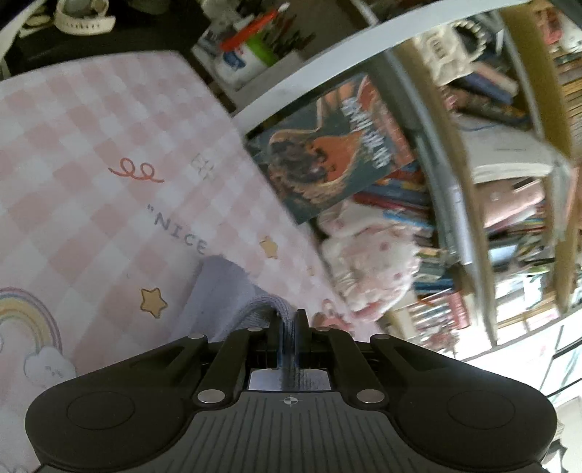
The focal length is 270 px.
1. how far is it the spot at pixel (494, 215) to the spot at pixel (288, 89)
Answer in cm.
45.1cm
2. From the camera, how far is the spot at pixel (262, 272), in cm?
33.4cm
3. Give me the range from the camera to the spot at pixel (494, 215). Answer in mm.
429mm
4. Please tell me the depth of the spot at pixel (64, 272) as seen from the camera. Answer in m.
0.137m
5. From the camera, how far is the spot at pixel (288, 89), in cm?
37.0cm
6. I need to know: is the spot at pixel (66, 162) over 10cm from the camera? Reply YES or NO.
YES
